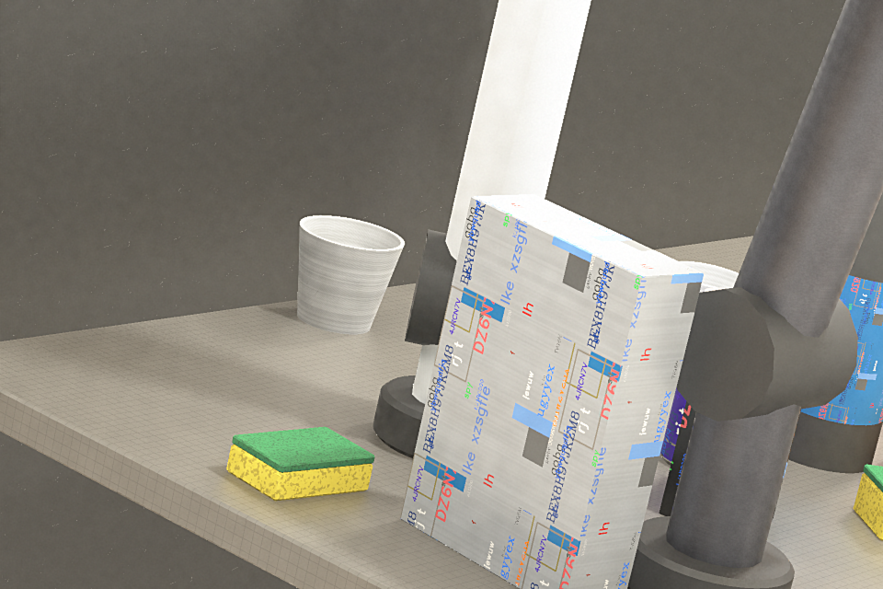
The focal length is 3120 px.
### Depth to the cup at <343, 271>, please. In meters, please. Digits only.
2.46

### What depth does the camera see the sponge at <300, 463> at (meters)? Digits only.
2.09

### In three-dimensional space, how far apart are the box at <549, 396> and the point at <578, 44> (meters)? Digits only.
0.29

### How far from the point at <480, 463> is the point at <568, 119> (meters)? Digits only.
0.98

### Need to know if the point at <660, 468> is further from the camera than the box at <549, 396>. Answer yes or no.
yes

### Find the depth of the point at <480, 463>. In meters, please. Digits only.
2.05

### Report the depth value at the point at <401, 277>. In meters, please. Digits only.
2.86

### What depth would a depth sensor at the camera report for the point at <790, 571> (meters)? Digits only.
2.07

